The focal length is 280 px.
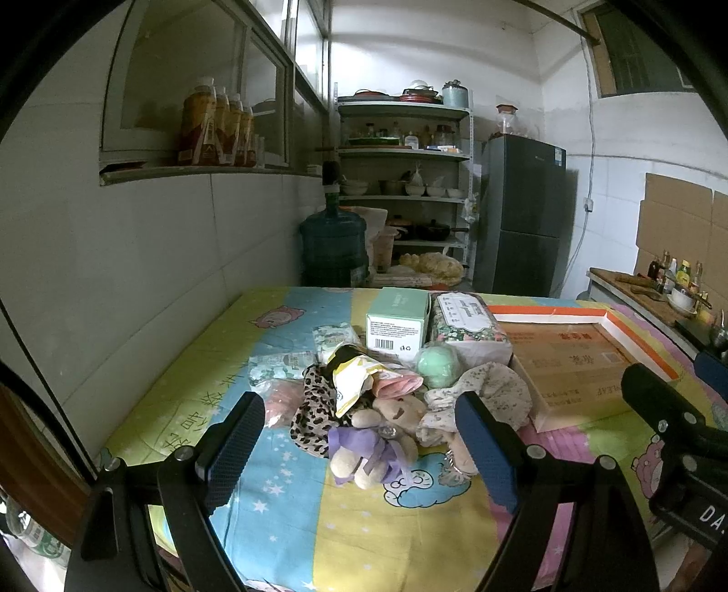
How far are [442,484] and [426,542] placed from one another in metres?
0.05

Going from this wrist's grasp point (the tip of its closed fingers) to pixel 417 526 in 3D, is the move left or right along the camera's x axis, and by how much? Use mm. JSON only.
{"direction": "right", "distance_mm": 40}

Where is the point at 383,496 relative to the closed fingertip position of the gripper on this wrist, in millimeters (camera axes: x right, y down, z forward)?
(17, 101, 50)

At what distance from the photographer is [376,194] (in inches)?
78.75

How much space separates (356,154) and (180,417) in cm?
204.3

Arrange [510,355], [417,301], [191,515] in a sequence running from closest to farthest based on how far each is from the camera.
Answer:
[191,515] → [510,355] → [417,301]

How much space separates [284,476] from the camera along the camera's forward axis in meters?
0.20

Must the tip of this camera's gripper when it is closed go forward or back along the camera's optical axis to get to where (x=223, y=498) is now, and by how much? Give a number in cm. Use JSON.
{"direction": "back", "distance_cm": 6.6}

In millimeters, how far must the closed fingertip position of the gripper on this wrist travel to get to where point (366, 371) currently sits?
93

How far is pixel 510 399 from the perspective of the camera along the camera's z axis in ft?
0.67

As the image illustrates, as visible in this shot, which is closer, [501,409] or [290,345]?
[501,409]

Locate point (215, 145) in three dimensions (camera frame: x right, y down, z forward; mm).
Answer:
(-270, -319, 394)

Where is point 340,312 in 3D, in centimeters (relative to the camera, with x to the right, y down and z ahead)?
(-3.5, -0.8, 46.4)

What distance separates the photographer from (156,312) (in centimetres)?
30.8

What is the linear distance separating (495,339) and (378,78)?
2495mm

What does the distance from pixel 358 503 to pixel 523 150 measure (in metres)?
2.12

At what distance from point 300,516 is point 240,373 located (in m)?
0.20

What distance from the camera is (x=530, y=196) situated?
1605 mm

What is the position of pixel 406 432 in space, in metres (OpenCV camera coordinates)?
(0.038, 0.096, 0.217)

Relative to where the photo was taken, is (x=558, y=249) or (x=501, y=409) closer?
(x=501, y=409)

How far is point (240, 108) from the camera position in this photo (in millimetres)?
449

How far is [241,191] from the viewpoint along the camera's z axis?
54.2 cm

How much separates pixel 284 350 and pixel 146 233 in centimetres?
25.2

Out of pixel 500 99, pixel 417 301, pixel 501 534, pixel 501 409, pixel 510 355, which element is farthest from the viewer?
pixel 500 99

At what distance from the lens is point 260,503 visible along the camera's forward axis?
0.17 meters

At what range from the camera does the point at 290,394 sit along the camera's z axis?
0.766 feet

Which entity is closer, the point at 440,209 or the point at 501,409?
the point at 501,409
